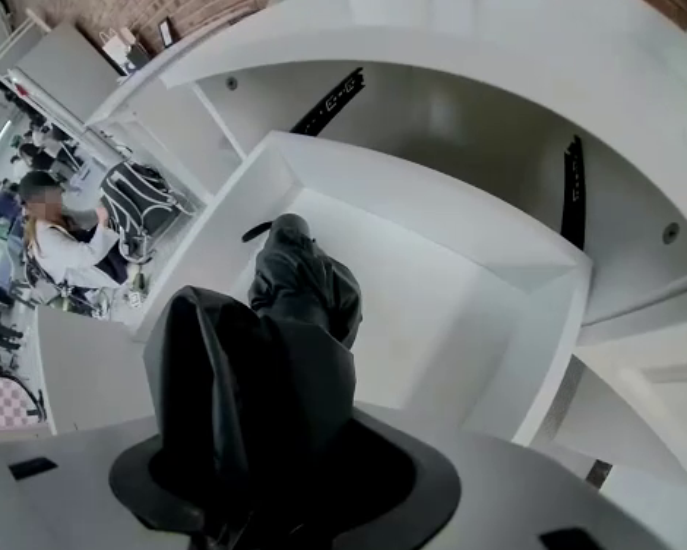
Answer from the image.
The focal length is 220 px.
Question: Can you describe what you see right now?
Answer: My black-covered gripper is reaching into an empty white drawer pulled out of a white cabinet, with people sitting in a busy room off to the left.

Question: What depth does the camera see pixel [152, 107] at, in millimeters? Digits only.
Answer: 421

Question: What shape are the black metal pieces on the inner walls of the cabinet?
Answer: They are long, narrow strips with holes in them.

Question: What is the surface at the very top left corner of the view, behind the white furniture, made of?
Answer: Reddish-brown brick

